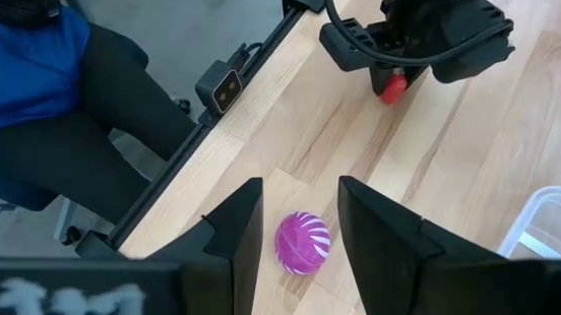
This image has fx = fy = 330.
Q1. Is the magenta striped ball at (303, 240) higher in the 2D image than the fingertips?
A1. No

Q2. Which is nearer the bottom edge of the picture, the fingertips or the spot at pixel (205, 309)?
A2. The spot at pixel (205, 309)

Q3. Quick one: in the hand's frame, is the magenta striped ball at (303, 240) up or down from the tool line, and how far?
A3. 13.4 cm down

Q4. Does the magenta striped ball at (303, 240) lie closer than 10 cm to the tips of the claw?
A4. No

